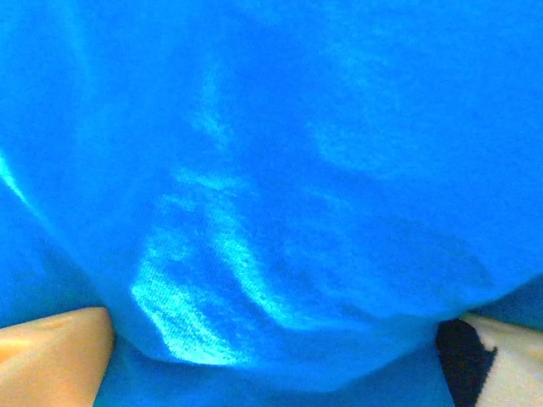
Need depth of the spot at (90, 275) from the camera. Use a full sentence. The depth of the spot at (90, 275) is 9.6 centimeters.
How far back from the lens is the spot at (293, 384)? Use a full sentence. The scene depth at the spot at (293, 384) is 9.9 centimeters.
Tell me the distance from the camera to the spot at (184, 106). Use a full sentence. The distance between the camera and the spot at (184, 106) comes out to 9.4 centimeters.
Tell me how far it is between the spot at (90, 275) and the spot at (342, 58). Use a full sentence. The actual distance between the spot at (90, 275) and the spot at (342, 58) is close to 9.3 centimeters.
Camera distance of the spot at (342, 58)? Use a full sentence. Judging by eye, the spot at (342, 58) is 8.7 centimeters from the camera.
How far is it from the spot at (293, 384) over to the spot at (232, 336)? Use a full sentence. A straight line from the spot at (293, 384) to the spot at (232, 336) would be 2.4 centimeters long.
